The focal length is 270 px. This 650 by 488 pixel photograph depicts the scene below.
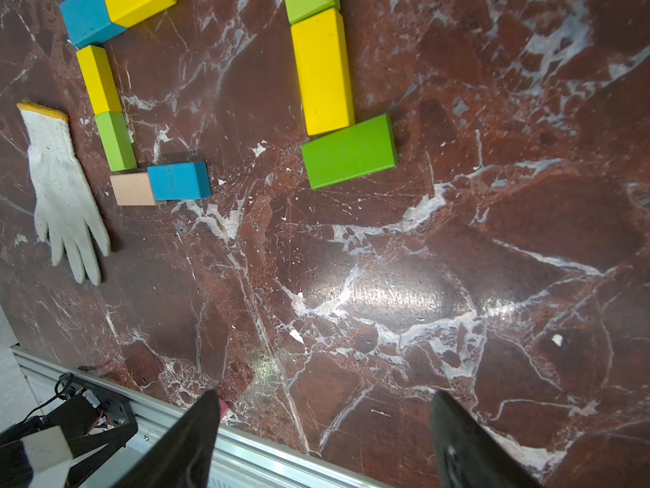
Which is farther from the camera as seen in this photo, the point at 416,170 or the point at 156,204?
the point at 156,204

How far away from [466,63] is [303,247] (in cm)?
15.8

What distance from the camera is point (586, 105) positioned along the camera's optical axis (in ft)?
0.46

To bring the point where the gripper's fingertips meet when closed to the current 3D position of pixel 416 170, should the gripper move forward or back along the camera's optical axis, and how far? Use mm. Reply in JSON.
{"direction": "forward", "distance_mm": 85}

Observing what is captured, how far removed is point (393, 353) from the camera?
0.747ft

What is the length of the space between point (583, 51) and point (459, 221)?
0.10m

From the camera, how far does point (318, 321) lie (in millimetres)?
248

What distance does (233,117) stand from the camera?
0.22 metres

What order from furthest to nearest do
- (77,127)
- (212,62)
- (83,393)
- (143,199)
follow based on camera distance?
(83,393) → (77,127) → (143,199) → (212,62)

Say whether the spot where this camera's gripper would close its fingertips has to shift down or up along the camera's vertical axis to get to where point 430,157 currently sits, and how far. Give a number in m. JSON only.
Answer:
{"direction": "up", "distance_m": 0.102}

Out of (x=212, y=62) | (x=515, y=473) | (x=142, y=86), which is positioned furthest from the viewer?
(x=142, y=86)

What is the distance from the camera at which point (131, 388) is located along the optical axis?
43.6 centimetres

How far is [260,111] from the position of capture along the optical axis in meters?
0.21

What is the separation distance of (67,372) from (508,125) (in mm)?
745

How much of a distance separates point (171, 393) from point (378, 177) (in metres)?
0.41

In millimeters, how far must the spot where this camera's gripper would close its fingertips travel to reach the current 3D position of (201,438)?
40

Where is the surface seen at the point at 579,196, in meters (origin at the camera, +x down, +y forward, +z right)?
(-0.025, 0.152, 0.140)

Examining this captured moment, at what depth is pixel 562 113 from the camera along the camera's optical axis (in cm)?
14.4

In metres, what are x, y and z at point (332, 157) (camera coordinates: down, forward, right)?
(-0.054, 0.183, 0.005)

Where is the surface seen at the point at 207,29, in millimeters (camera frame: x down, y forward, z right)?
(-151, 207, -89)

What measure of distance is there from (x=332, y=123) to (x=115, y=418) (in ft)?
1.91

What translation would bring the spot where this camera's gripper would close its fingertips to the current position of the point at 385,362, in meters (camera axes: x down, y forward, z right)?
(0.043, 0.138, 0.051)

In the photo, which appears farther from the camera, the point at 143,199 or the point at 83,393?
the point at 83,393

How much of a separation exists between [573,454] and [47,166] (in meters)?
0.57

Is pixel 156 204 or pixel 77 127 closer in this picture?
pixel 156 204

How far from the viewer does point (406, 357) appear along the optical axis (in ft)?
0.73

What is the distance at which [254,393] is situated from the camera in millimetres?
315
